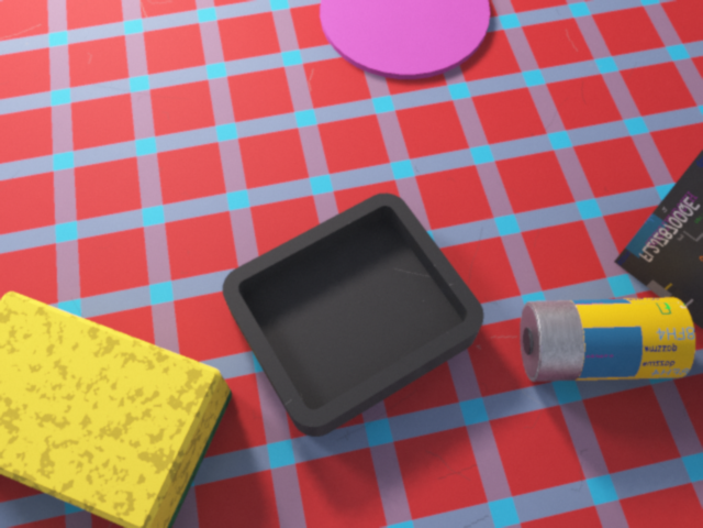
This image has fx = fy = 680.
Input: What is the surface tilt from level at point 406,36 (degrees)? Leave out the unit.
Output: 0
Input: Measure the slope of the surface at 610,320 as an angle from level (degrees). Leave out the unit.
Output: 8
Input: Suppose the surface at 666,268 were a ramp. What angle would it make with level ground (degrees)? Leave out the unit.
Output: 90
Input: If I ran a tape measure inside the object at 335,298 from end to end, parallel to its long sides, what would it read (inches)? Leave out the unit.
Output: 3.1
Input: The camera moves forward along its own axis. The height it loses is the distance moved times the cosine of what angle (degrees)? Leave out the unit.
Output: 26
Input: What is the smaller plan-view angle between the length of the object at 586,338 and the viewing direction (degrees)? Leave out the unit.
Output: 89
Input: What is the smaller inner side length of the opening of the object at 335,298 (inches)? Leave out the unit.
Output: 2.5
